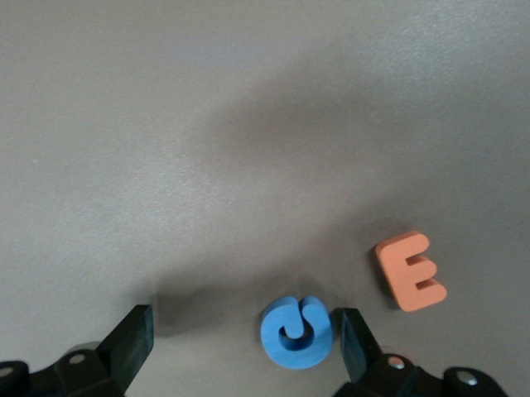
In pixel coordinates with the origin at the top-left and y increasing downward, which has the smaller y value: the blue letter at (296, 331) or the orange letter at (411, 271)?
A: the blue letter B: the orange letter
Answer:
B: the orange letter
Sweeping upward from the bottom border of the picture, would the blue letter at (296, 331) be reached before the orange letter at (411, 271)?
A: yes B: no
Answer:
A: yes
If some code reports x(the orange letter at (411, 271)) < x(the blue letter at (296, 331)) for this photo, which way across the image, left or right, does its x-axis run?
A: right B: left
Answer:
B: left
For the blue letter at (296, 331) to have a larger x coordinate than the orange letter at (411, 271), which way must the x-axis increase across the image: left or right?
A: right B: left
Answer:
B: left
